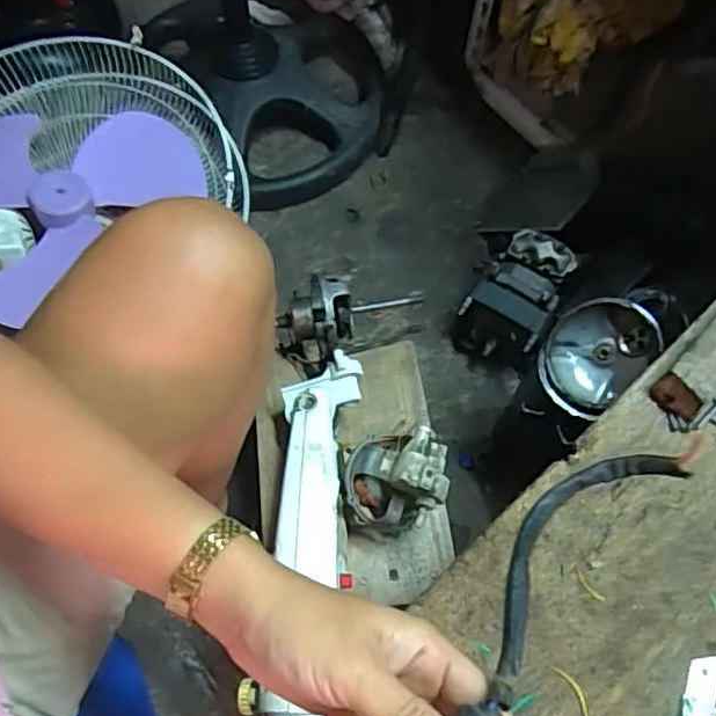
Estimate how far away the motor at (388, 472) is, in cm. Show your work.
Edge pixels: (394, 435), (394, 534)
Physical span ≈ 8.9 cm
Apparent span = 534 − 435 = 99 px
Focal length ≈ 690 px
Depth = focal length × physical span ÷ apparent span = 690 × 8.9 ÷ 99 = 62.0 cm
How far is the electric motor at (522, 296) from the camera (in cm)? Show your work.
Edge pixels: (551, 236), (479, 358)
Physical span ≈ 18.0 cm
Apparent span = √((551 − 479)² + (358 − 236)²) = 142 px
Depth = focal length × physical span ÷ apparent span = 690 × 18.0 ÷ 142 = 87.5 cm
